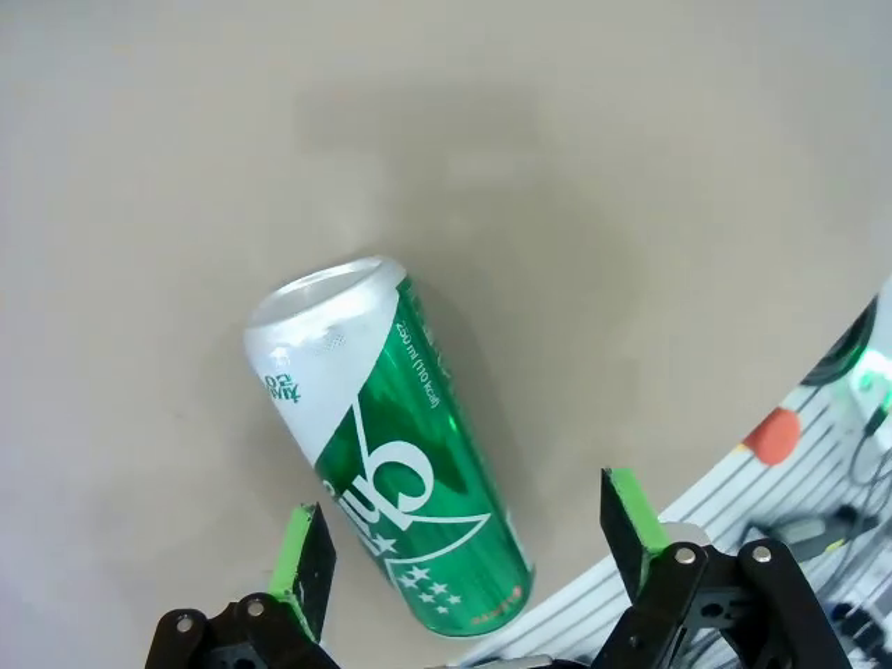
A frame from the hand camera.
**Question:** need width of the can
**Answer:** Around 5 centimetres

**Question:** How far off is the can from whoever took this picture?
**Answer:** Around 13 centimetres

